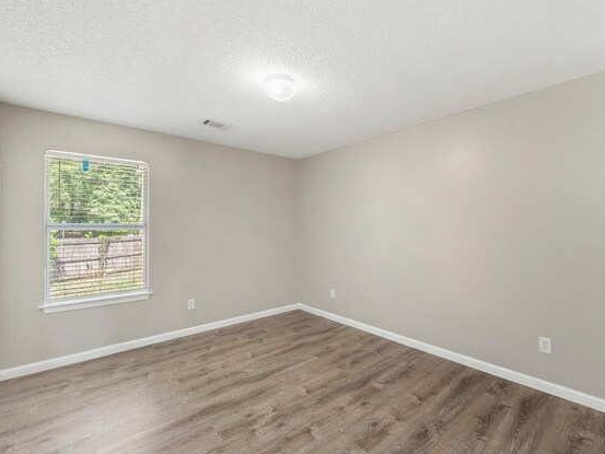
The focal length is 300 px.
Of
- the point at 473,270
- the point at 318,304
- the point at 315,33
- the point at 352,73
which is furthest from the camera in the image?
the point at 318,304

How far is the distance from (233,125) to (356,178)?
174 cm

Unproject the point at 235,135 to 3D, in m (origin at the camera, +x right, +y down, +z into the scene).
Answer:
(-0.83, -1.16, 3.74)

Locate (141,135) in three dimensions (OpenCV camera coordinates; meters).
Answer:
(-1.87, -1.08, 3.51)

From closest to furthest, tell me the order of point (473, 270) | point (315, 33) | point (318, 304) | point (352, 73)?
point (315, 33) → point (352, 73) → point (473, 270) → point (318, 304)

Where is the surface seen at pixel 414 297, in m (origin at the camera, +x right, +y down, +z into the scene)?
(1.29, 0.81, 3.36)

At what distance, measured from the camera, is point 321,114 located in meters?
3.06

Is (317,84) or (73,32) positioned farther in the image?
(317,84)

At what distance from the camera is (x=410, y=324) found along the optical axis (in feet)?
11.2

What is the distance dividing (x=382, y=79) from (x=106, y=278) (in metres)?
3.42

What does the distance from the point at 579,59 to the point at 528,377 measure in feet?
8.26

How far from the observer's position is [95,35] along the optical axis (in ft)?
6.00

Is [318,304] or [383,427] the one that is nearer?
[383,427]

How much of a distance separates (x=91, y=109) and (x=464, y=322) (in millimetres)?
4240

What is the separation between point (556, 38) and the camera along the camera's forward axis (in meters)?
1.80

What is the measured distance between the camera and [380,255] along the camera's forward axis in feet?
12.3

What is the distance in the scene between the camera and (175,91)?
2.55m

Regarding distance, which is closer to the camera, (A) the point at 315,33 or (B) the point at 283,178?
(A) the point at 315,33

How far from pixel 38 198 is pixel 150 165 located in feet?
3.52

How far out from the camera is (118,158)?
3346 mm

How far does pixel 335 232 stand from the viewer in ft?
14.3

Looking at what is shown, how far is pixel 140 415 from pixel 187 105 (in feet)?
8.60

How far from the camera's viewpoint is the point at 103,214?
3.26 m
